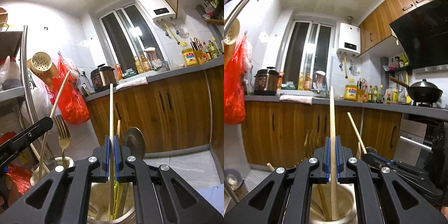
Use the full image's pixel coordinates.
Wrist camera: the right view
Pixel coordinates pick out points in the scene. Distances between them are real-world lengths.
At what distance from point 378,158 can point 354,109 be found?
86.9cm

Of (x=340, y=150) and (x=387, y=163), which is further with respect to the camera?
(x=387, y=163)

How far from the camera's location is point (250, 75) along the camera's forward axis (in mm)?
791

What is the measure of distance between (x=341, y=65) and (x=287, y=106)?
41.15 inches

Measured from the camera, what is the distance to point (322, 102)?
0.881 metres

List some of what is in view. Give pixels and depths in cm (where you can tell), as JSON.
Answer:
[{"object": "wooden chopstick", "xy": [333, 113]}, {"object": "grey counter", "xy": [385, 105], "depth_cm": 69.7}, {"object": "cream utensil pot", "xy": [347, 200], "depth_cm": 11.0}, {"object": "red bag", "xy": [233, 96]}]

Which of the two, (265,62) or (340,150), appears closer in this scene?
(340,150)

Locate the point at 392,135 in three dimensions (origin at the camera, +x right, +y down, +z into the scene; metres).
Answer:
(0.386, 0.158, 0.633)

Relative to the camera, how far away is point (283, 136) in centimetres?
83.3

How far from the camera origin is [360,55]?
1432 millimetres

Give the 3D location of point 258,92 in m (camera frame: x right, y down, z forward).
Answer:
(-0.726, -0.187, 0.795)

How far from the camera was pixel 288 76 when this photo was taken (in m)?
1.405

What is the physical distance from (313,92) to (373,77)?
869mm

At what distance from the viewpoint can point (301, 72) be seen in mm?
1443

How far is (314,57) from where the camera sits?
1.504 metres

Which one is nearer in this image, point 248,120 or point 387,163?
point 387,163

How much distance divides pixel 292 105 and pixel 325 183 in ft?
2.786

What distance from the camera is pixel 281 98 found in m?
0.764
